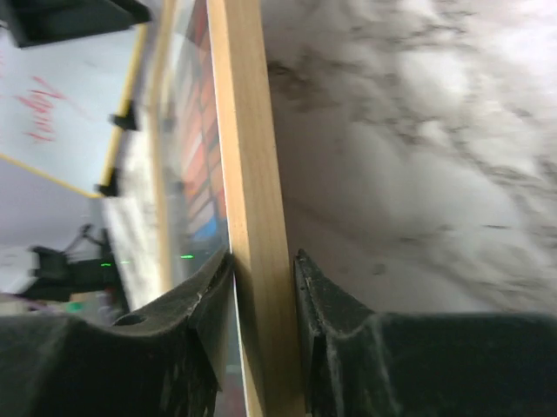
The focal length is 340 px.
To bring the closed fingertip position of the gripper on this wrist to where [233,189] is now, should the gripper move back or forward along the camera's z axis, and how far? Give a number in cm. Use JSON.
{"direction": "back", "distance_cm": 2.0}

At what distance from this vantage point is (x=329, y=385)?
0.057 m

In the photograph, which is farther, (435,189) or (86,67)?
(86,67)

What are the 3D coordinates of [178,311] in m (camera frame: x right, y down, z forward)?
(-0.024, 0.023, 0.079)

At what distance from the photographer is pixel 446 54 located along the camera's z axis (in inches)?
6.27

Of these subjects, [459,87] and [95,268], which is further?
[95,268]

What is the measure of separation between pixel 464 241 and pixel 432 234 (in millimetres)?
15

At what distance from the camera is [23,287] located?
54.8 cm

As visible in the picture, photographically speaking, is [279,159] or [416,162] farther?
[279,159]

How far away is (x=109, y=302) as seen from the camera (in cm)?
68.1

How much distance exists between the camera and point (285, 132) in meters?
0.252

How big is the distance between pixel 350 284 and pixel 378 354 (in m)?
0.180

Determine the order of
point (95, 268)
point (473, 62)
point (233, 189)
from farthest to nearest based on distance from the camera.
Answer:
1. point (95, 268)
2. point (473, 62)
3. point (233, 189)

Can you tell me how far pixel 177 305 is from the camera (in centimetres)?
8.3

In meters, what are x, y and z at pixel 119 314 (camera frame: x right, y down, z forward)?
(-0.297, 0.189, 0.621)

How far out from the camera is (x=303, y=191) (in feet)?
0.783

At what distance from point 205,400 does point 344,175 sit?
0.156 metres

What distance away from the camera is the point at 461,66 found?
154 millimetres

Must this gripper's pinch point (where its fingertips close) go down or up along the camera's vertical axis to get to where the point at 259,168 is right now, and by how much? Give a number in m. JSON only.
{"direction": "up", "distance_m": 0.035}

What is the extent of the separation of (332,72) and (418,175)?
0.297ft

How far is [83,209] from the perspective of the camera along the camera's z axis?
88.6cm

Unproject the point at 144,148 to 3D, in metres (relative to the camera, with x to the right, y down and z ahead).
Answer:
(-0.205, -0.095, 0.511)

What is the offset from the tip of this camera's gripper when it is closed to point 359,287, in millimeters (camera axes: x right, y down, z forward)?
(52, 26, 53)

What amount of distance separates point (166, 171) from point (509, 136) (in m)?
0.377

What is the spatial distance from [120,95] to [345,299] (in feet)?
1.700

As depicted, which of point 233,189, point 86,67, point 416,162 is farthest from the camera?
point 86,67

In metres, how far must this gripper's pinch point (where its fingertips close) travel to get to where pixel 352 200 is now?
0.079
